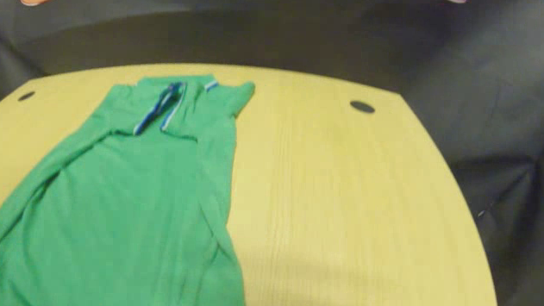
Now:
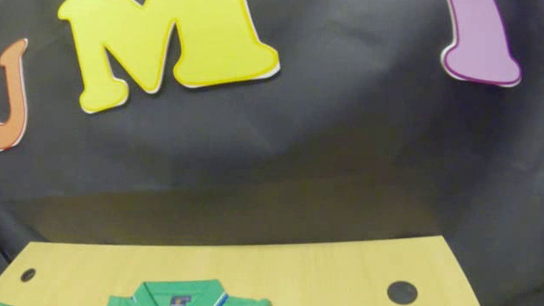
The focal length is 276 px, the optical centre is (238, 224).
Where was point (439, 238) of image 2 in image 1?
[397, 95]
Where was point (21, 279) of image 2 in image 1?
[19, 100]
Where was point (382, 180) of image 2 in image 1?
[350, 32]
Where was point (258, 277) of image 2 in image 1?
[244, 85]
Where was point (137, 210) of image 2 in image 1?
[153, 34]
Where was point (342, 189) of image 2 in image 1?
[320, 32]
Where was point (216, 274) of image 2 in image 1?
[209, 82]
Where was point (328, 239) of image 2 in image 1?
[304, 74]
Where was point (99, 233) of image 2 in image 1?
[108, 60]
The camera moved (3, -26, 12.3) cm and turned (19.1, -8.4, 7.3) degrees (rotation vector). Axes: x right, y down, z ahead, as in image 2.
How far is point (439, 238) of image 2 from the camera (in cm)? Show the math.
Match in image 1: (397, 95)
Lens distortion: too large to triangulate
Depth by eye ≈ 47.0 cm
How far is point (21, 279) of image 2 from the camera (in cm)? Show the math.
Match in image 1: (19, 100)
Lens distortion: too large to triangulate
Depth by eye ≈ 53.0 cm
